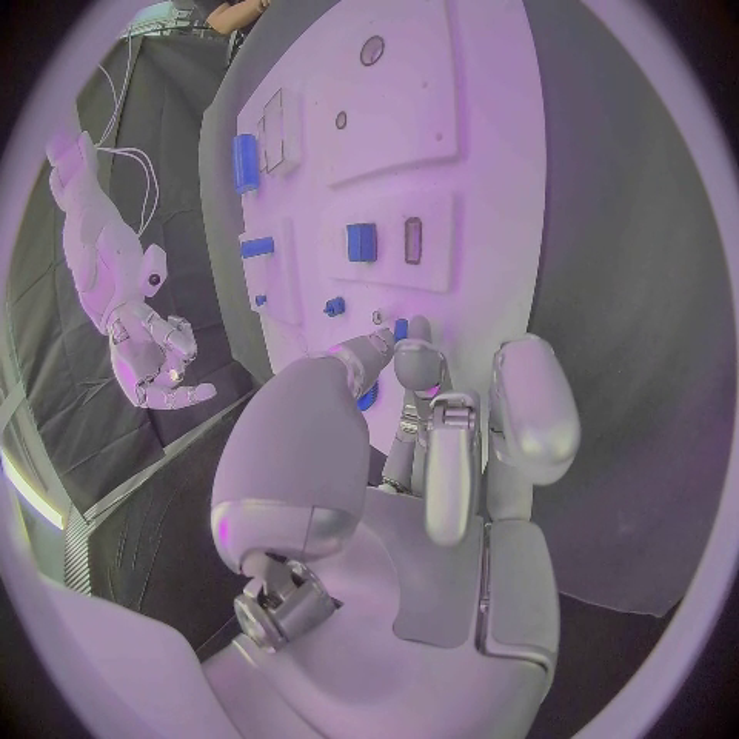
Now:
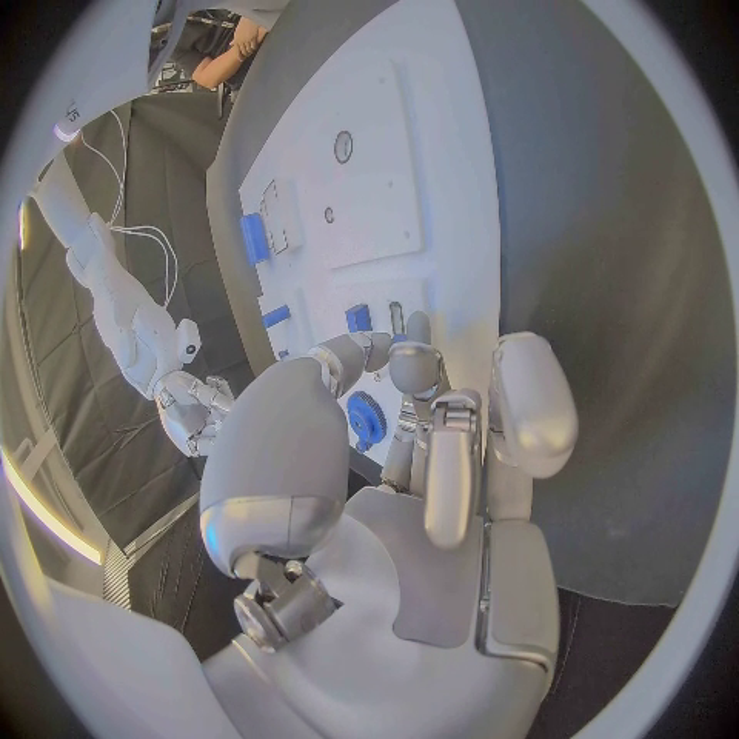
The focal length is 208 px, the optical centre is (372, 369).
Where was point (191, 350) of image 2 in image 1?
[155, 280]
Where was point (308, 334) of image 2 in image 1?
[293, 269]
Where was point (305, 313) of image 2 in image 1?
[292, 243]
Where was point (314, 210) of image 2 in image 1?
[324, 118]
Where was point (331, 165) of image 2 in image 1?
[354, 69]
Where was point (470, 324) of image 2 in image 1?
[507, 252]
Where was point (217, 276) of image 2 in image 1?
[201, 227]
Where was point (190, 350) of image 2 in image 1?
[153, 280]
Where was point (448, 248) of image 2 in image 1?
[489, 160]
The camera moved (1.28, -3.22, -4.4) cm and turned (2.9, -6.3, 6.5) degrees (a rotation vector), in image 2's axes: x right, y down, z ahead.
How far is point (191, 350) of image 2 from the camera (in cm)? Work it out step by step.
Match in image 1: (155, 280)
Lens distortion: too large to triangulate
Depth ≈ 27.1 cm
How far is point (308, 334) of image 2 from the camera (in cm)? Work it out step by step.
Match in image 1: (293, 269)
Lens distortion: too large to triangulate
Depth ≈ 27.8 cm
